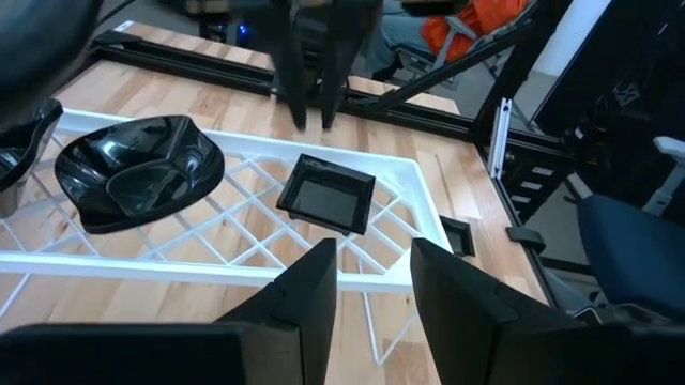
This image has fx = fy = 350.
- Depth estimate for point (541, 99), please. In centimeters, please. Tell me briefly.
- Roughly 314.5 centimeters from the viewpoint.
- i need the depth for point (231, 156)
In centimeters, please. Tell me briefly.
- Estimated at 28.7 centimeters.
- Next: point (529, 189) or point (593, 211), which is closer to the camera? Tell me briefly.
- The nearer one is point (529, 189).
- Guess how far point (125, 288) is from the lens. In centimeters, please. Tell me briefly.
- 33.2 centimeters or so.
- Tell me how far it is between point (125, 288) and point (132, 320). In centimeters, please. Tell me briefly.
- Somewhere around 3.6 centimeters.
- How far back from the lens is point (132, 320), in centimeters? Tell me briefly.
- The camera is 31.1 centimeters from point (132, 320).
- Tell me how far into the scene point (444, 365) sits, measured from the camera. In centimeters, please. Tell me briefly.
- 8.2 centimeters.
